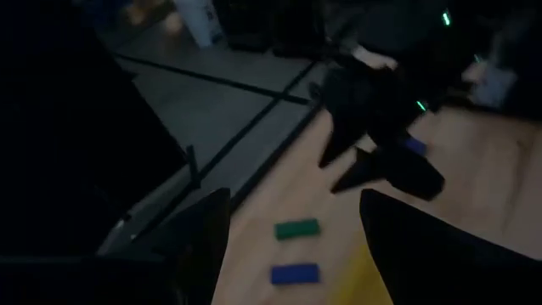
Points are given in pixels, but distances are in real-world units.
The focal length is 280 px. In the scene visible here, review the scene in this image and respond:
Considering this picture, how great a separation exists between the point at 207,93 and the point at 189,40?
4.973 feet

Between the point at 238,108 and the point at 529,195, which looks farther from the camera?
the point at 238,108

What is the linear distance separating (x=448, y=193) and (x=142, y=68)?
385.4 centimetres

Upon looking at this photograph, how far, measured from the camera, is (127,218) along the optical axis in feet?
6.09

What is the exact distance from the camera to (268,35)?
9.177ft

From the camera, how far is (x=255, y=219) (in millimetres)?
519

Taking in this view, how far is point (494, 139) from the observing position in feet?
1.61

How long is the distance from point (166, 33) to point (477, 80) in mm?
4450

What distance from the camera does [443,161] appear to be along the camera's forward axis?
0.49 meters

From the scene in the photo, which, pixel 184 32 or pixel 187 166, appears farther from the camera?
pixel 184 32

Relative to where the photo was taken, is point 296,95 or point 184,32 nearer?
point 296,95

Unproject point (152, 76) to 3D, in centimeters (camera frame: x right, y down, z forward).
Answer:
(-142.5, -91.8, 330.7)

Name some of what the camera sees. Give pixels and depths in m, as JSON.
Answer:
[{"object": "blue block", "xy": [295, 273], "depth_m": 0.417}, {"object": "green block", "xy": [296, 228], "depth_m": 0.469}]

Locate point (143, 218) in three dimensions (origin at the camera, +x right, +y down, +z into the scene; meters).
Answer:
(-0.858, 0.445, 1.836)

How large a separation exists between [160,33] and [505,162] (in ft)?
15.55

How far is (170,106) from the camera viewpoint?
2.70 m

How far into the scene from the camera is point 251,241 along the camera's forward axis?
0.49 metres

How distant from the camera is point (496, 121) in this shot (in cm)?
51.4
